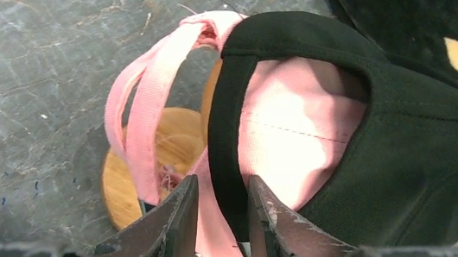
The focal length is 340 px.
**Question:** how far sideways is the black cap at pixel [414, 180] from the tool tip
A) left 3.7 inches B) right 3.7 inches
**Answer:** B

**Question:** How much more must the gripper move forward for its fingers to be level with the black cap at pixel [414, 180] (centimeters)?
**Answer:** 0.7 centimeters

